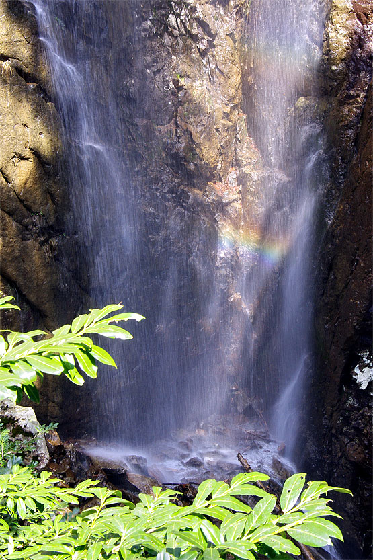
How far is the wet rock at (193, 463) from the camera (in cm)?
646.5
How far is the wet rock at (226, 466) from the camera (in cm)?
634.0
